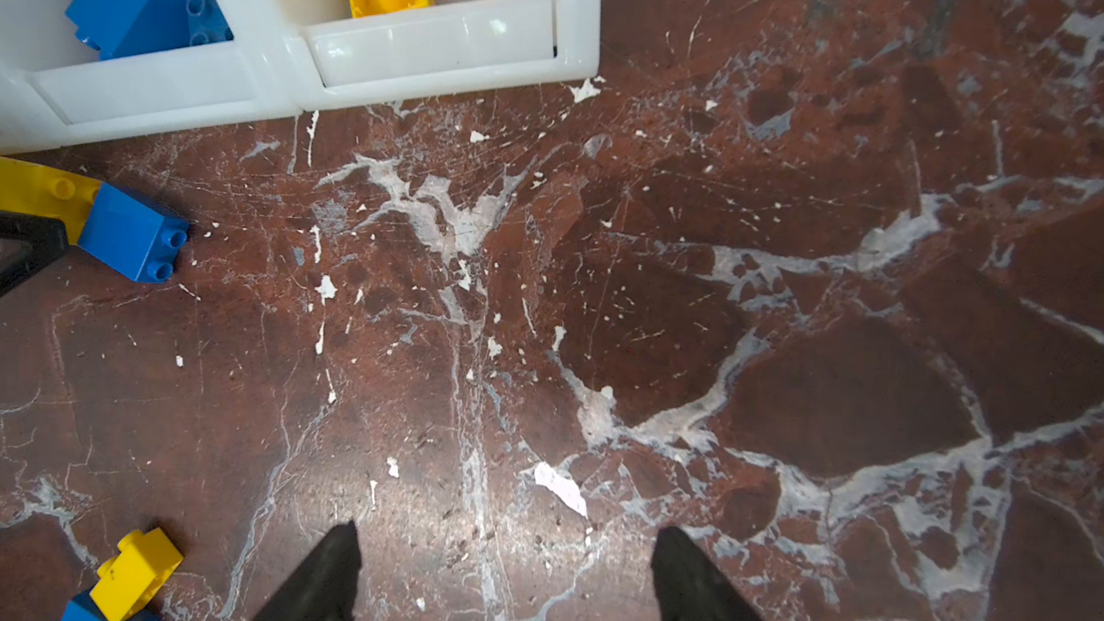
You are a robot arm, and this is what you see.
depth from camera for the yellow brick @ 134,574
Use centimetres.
20.5 cm.
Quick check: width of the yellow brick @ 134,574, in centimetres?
2.4 cm.
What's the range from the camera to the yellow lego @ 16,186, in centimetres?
20.5 cm.
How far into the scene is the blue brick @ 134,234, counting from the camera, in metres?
0.212 m.
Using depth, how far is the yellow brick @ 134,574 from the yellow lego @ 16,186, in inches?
6.7 in.
